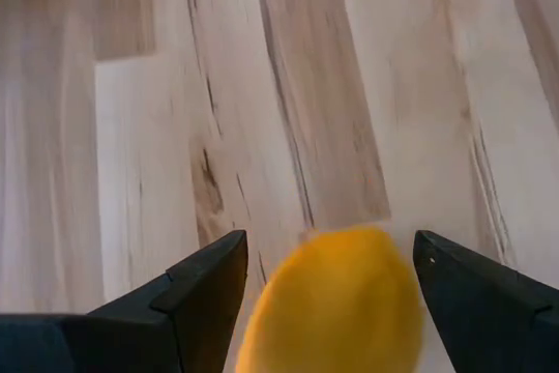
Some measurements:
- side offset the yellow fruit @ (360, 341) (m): 0.010 right
